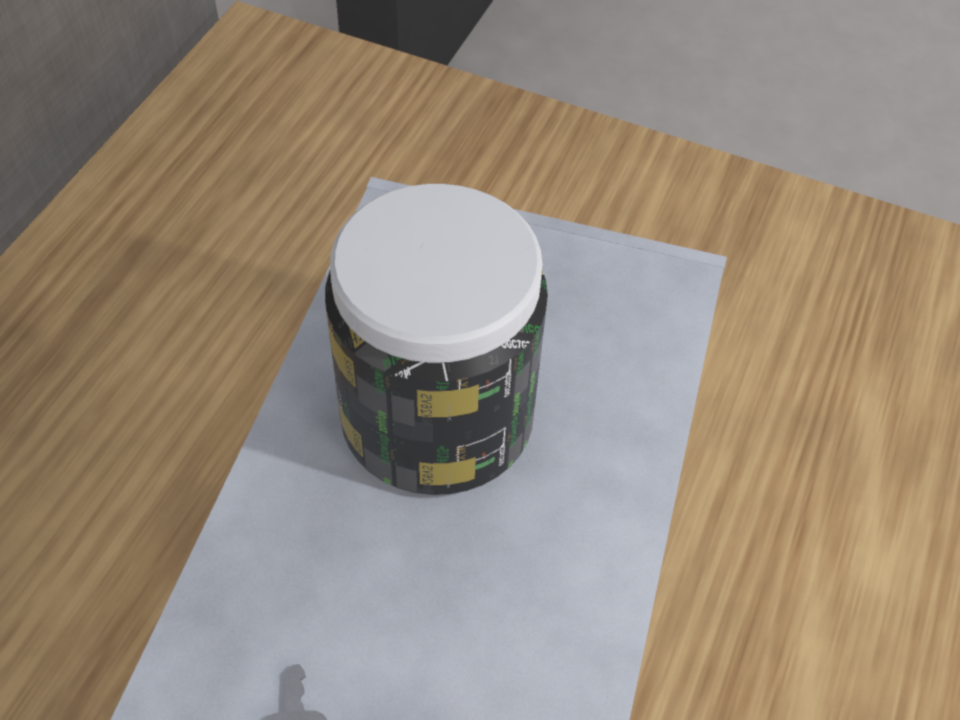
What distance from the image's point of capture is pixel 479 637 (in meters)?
0.45

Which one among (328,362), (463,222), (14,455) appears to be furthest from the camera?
(14,455)

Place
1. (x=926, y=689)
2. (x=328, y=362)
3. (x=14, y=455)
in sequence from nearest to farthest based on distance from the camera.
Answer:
(x=328, y=362) < (x=926, y=689) < (x=14, y=455)

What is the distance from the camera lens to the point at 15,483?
29.63 inches

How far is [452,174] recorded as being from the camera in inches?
36.73

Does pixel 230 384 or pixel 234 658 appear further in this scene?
pixel 230 384

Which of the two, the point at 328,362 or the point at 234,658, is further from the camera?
the point at 328,362

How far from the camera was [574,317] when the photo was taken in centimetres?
55.1

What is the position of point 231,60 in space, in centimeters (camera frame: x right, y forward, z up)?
(-22.0, 100.9, 26.5)

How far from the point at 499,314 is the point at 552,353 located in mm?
131

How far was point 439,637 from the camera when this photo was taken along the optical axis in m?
0.45

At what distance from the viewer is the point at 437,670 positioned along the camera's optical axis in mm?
445

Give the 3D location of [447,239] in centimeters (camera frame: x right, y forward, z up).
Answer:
(-1.2, 43.1, 4.6)

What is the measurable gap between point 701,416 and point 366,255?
43.0cm

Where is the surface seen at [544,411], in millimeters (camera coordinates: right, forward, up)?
(29, 518, -23)

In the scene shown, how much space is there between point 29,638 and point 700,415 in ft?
1.51

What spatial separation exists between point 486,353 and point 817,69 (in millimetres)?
1763

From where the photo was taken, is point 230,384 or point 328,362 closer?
point 328,362

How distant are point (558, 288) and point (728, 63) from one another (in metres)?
1.57

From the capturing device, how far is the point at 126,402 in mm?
793

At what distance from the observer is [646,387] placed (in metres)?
0.53

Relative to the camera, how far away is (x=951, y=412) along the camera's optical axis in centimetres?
80.6

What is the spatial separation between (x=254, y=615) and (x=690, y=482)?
388 millimetres
